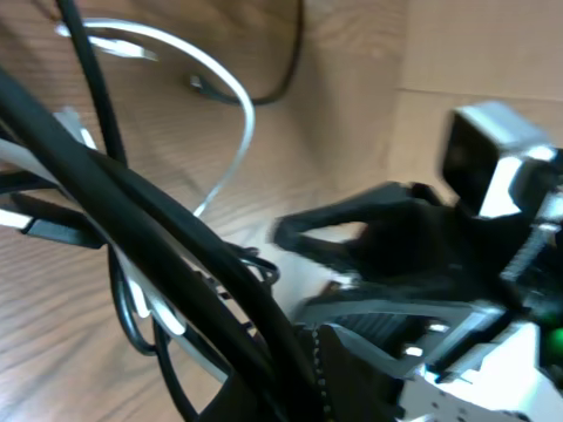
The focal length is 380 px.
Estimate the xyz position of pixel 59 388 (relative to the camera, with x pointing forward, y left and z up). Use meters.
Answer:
(0.225, 0.130, -0.104)

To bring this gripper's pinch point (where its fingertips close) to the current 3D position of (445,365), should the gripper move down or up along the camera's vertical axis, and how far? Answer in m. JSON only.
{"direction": "down", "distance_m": 0.044}

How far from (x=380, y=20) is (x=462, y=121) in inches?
22.73

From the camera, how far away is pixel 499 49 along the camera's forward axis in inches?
29.89

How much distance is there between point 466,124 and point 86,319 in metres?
0.234

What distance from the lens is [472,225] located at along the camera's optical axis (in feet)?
0.633

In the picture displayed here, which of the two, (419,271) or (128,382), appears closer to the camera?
(419,271)

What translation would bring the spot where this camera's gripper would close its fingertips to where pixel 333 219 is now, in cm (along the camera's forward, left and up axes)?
(10.0, -2.4, 2.9)

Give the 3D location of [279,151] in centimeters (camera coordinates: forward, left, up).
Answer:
(41.4, 0.2, 6.4)

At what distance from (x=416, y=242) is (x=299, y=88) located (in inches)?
11.03

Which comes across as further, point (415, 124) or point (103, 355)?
point (415, 124)

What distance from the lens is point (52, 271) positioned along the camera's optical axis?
0.207 m

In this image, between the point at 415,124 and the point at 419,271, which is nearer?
the point at 419,271

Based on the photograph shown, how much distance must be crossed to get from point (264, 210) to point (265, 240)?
0.124ft

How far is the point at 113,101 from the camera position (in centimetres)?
21.9

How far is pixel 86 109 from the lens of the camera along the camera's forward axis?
0.677 feet

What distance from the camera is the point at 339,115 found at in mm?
559

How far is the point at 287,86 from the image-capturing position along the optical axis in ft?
1.313

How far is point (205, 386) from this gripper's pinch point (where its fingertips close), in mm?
313

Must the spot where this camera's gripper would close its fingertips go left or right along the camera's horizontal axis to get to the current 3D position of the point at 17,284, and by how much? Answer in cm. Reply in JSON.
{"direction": "left", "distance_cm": 13.3}

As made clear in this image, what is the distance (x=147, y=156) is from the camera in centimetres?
25.1

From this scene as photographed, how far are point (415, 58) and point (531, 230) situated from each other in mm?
788

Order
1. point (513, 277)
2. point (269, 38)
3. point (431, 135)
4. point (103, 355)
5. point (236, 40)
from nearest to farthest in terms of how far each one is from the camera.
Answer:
point (513, 277) < point (103, 355) < point (236, 40) < point (269, 38) < point (431, 135)

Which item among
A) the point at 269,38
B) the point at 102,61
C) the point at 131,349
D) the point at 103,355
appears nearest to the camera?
the point at 102,61

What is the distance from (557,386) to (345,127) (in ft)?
1.454

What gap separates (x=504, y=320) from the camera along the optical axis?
0.167 meters

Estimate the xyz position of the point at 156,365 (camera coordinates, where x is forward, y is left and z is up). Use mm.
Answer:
(299, 97, -120)
